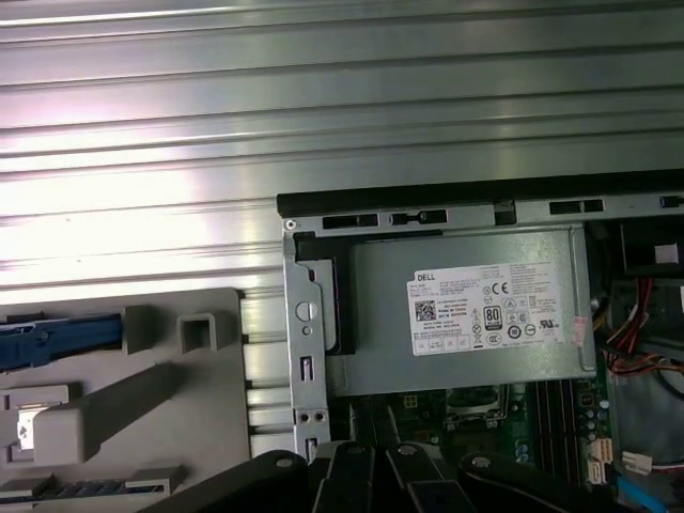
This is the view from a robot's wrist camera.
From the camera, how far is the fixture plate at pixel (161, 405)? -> Maybe 36.3cm.
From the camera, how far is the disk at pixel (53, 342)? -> Maybe 25.1cm.
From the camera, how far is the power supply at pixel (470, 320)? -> Maybe 21.4cm.
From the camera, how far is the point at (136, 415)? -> Maybe 30.0cm.
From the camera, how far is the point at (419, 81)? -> Maybe 38.3cm.
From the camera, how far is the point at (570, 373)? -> Maybe 21.4cm.
